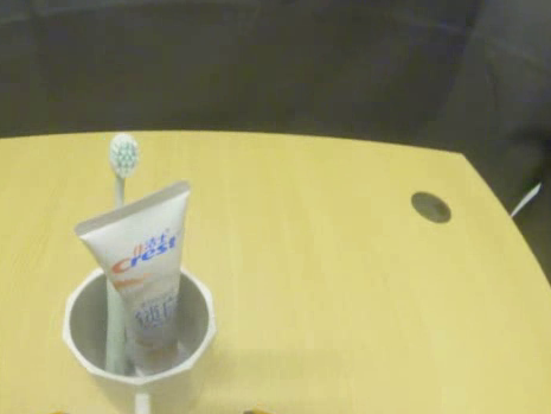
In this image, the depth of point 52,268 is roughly 11.4 inches.
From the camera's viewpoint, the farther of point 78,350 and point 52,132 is point 52,132.
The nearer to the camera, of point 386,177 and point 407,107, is point 386,177.
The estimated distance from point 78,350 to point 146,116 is 17.9 inches.
